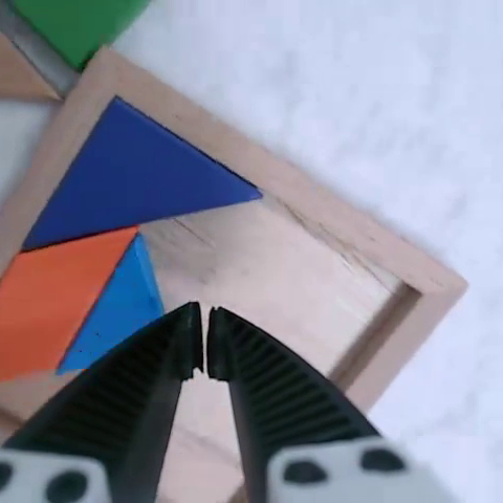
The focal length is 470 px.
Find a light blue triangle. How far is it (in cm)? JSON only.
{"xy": [128, 304], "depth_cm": 13.2}
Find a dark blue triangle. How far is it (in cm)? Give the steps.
Position in the image: (135, 175)
Endpoints: (115, 98), (142, 222)
Span in the image = sqrt((142 - 115)^2 + (222 - 98)^2) = 127 px
True span ≈ 3.1 cm
Depth = focal length * true span / span in the image = 470 * 3.1 / 127 = 11.5 cm
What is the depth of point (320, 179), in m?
0.131
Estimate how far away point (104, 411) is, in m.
0.090
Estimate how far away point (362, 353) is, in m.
0.142
